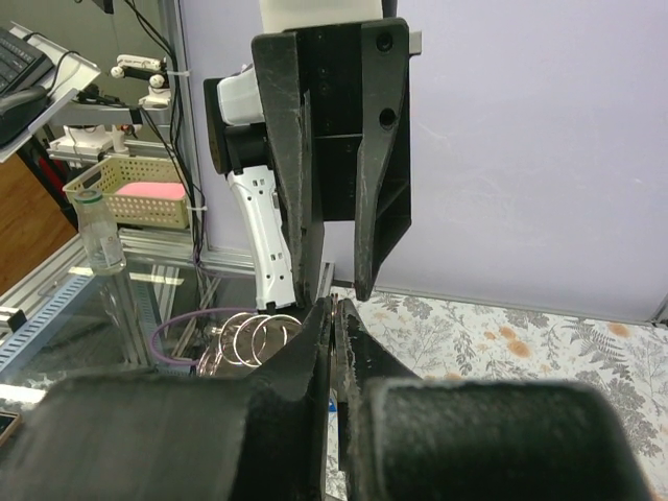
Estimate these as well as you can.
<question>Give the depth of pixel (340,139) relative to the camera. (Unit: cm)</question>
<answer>21.0 cm</answer>
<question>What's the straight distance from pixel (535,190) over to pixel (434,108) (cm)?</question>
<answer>25.0 cm</answer>
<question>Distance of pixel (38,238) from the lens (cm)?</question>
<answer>209.8 cm</answer>
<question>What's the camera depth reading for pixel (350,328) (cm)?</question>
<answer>11.2 cm</answer>
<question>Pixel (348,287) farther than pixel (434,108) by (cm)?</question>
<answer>15.9 cm</answer>
